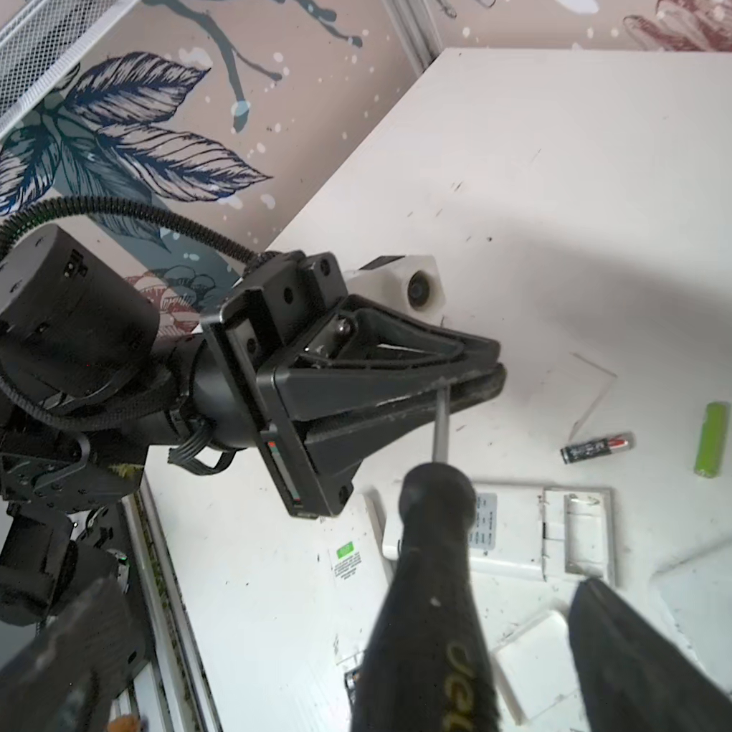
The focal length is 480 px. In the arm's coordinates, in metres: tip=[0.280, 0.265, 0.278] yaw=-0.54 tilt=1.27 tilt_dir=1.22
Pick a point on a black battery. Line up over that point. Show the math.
Black battery: pixel (596, 449)
Going straight down, the gripper lands at: (590, 727)
Gap right in the picture: about 0.052 m
Gap up in the picture: about 0.137 m
Picture right, in the arm's axes = (cos(yaw), sin(yaw)) = (cos(-0.54), sin(-0.54)) = (0.858, -0.514)
Picture up, in the arm's axes = (-sin(yaw), cos(yaw)) = (0.514, 0.858)
Move = gap right * picture right + gap up * picture up = 0.052 * (0.858, -0.514) + 0.137 * (0.514, 0.858) = (0.115, 0.091) m
Goal = tip + move = (0.280, 0.265) + (0.115, 0.091) = (0.395, 0.356) m
Distance to move = sqrt(0.115^2 + 0.091^2) = 0.147 m
Lined up already (within 0.02 m)? 0.147 >= 0.02, so no
